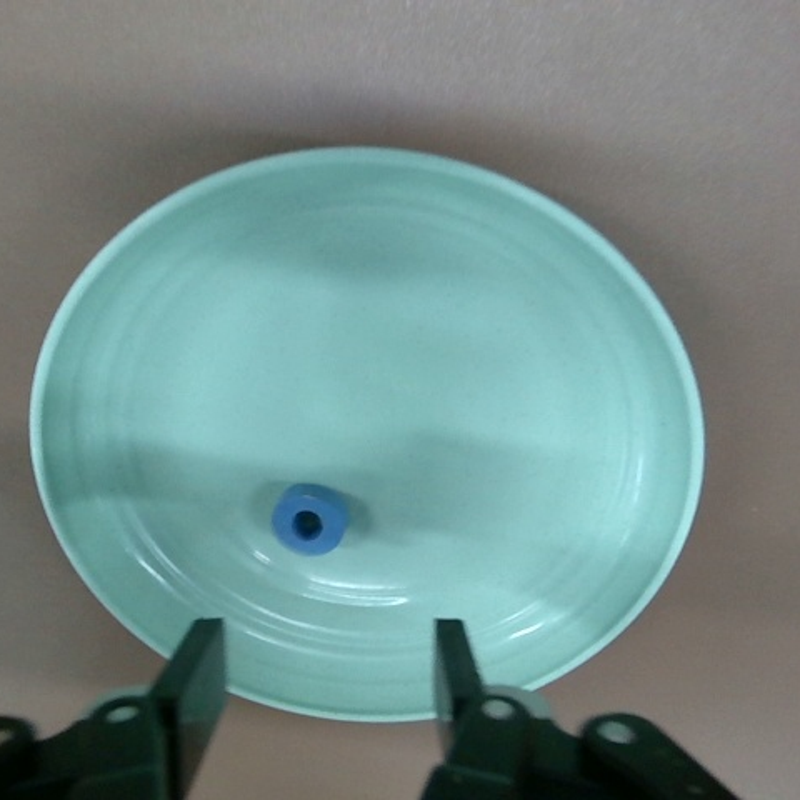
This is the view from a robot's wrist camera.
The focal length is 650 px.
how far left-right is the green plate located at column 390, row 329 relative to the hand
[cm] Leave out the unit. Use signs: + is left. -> -1.7
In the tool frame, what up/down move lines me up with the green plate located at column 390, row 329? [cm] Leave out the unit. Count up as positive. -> 8.3
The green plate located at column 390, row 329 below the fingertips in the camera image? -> no
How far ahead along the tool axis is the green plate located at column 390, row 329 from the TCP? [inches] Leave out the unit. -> 1.4
